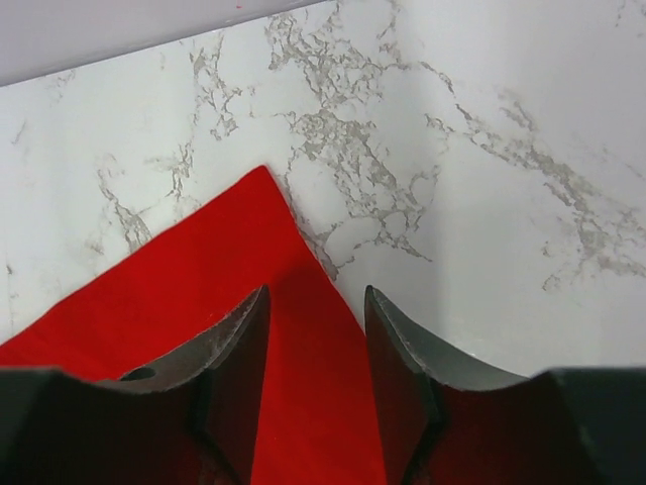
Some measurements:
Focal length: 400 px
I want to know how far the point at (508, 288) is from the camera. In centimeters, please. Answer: 14.4 cm
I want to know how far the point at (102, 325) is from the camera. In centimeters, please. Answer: 17.7 cm
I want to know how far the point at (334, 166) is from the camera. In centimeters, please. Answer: 15.9 cm
